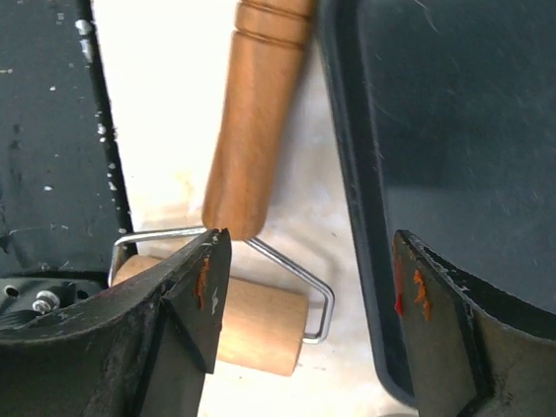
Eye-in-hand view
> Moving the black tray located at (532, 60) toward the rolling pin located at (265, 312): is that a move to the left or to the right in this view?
left
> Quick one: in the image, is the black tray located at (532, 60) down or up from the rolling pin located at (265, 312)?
up
